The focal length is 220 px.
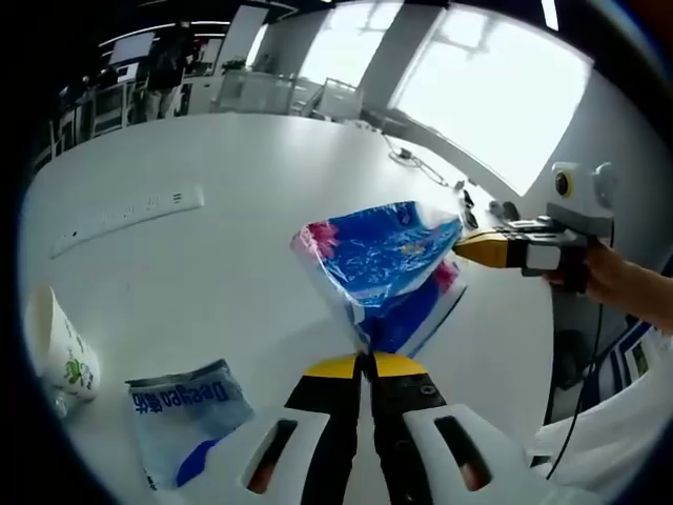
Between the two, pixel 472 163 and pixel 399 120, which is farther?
pixel 399 120

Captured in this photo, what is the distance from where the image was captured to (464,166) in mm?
1748

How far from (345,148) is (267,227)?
48.5 centimetres

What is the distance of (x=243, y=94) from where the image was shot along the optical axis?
1.19 metres

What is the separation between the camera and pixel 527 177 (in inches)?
55.36

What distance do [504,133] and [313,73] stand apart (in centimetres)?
312.9

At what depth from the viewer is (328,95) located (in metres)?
1.47

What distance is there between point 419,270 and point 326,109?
6.176 ft

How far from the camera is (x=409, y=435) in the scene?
0.155 ft

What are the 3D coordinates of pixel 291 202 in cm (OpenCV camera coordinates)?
(-10.4, -8.8, 32.8)

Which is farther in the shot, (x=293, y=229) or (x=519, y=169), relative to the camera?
(x=519, y=169)

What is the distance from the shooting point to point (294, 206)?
0.32m

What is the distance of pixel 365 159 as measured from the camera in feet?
2.05

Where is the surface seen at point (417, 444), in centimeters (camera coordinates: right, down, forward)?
(1.6, 4.9, 4.2)

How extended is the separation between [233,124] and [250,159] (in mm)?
285

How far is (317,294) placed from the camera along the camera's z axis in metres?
0.23

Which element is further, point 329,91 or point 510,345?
point 329,91

